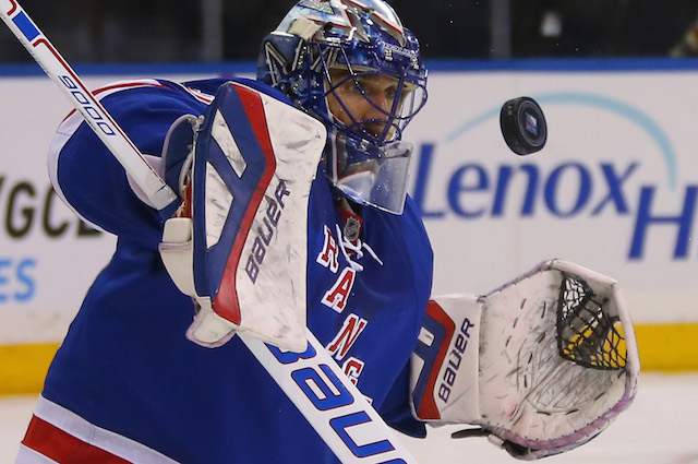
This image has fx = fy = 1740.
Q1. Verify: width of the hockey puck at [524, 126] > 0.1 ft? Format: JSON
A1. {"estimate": true}

